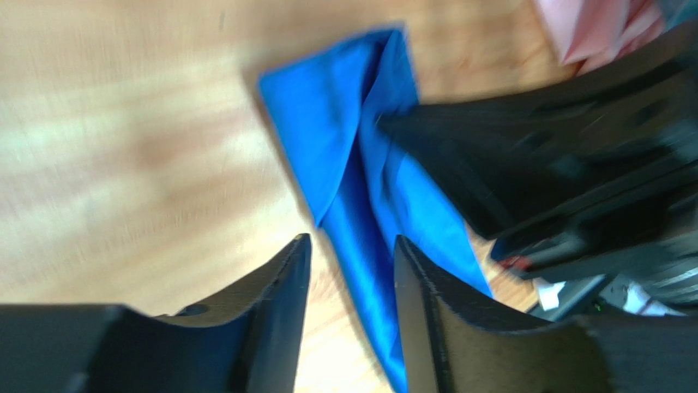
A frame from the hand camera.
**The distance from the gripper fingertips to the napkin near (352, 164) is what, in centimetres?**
7.2

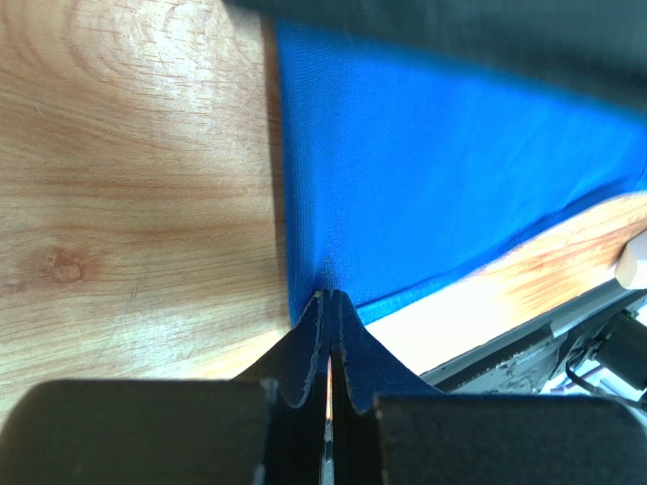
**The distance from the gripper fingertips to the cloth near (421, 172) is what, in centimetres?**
5.4

